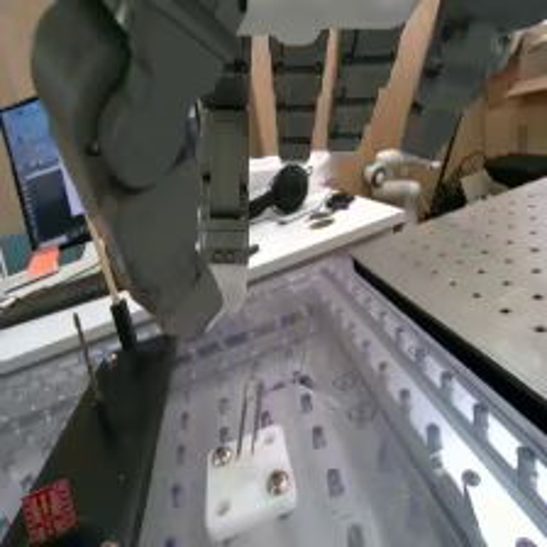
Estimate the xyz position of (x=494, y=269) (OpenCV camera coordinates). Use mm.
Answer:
(173, -2, 265)

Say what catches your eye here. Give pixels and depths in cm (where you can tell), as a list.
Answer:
- small white block [247, 489]: 14.8 cm
- thin stick [86, 357]
- black panel [120, 428]: 20.9 cm

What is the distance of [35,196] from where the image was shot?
36.94 inches

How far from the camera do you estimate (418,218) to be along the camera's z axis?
108.75 inches

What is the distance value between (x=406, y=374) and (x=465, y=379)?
0.098 feet

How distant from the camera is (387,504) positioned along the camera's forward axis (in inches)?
5.28

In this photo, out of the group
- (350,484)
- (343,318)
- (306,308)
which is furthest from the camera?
(306,308)

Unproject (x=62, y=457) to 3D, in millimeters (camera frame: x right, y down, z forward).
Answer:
(-129, 84, 200)

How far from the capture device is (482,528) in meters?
0.118

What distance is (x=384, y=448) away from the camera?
0.156 m

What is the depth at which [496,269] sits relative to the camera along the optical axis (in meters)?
0.264

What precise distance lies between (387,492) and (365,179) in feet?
8.434

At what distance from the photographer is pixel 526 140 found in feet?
8.228

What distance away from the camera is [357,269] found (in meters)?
0.366

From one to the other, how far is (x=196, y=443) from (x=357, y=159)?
260.1cm

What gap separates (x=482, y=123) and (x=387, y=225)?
9.242 feet

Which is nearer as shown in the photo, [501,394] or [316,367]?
[501,394]

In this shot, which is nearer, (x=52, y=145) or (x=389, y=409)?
(x=389, y=409)
